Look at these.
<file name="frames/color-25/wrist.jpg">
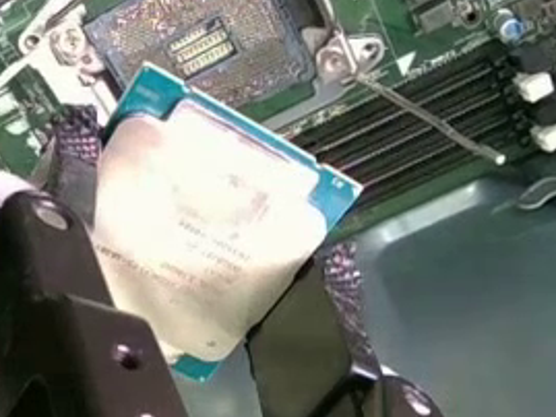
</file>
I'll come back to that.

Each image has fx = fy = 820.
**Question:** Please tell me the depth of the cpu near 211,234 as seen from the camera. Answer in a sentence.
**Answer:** The scene depth at the cpu near 211,234 is 14.4 cm.

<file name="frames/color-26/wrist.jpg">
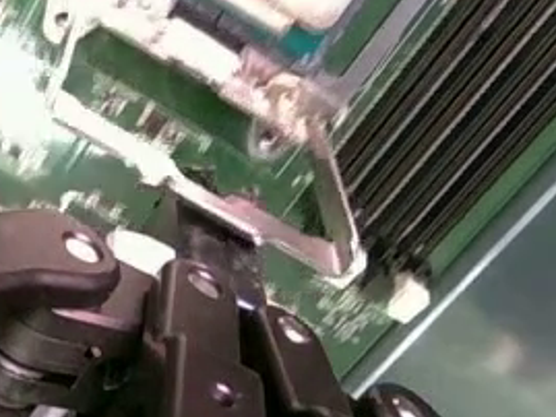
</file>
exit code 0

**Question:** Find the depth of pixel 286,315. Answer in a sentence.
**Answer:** Pixel 286,315 has a depth from the camera of 13.4 cm.

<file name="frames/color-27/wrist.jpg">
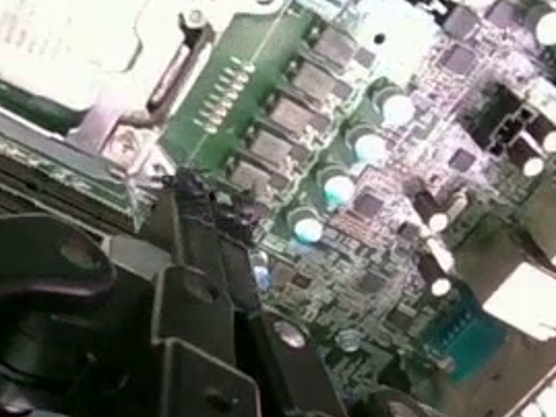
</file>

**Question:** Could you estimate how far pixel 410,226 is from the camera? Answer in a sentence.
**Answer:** As far as I can tell, pixel 410,226 is 24.9 cm from the camera.

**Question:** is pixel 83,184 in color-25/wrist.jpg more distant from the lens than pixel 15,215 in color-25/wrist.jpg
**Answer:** Yes.

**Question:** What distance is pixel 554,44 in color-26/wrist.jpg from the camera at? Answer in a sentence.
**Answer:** Along the camera's viewing axis, pixel 554,44 in color-26/wrist.jpg is 20.4 cm out.

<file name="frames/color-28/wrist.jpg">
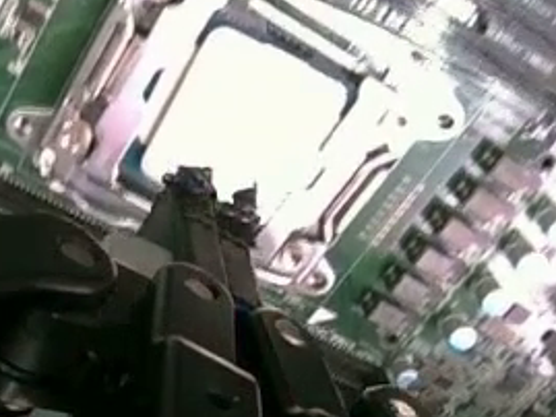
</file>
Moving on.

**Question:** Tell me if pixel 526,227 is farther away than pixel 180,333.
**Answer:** Yes.

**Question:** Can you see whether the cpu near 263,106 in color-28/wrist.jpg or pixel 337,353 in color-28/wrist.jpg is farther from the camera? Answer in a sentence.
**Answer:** Checking the cpu near 263,106 in color-28/wrist.jpg against pixel 337,353 in color-28/wrist.jpg, the farther from the camera turns out to be pixel 337,353 in color-28/wrist.jpg.

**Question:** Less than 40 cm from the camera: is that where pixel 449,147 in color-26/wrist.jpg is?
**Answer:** Yes.

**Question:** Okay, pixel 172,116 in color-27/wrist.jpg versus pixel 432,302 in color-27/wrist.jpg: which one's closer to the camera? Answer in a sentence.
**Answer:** Of pixel 172,116 in color-27/wrist.jpg and pixel 432,302 in color-27/wrist.jpg, nearest the camera position is pixel 172,116 in color-27/wrist.jpg.

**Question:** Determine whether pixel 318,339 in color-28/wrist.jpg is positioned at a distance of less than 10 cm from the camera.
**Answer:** No.

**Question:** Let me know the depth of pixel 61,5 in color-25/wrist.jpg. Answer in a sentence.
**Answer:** Measured from the camera, pixel 61,5 in color-25/wrist.jpg is 25.6 cm away.

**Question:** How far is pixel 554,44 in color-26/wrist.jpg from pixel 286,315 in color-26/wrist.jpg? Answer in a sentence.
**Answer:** The Euclidean distance from pixel 554,44 in color-26/wrist.jpg to pixel 286,315 in color-26/wrist.jpg measures 10.7 cm.

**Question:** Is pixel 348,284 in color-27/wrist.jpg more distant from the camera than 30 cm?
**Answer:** No.

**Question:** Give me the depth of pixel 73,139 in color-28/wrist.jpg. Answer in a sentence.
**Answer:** Seen from the camera, pixel 73,139 in color-28/wrist.jpg lies at a depth of 20.8 cm.

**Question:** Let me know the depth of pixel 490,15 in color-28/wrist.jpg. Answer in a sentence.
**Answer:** Relative to the camera, pixel 490,15 in color-28/wrist.jpg sits at a depth of 21.4 cm.

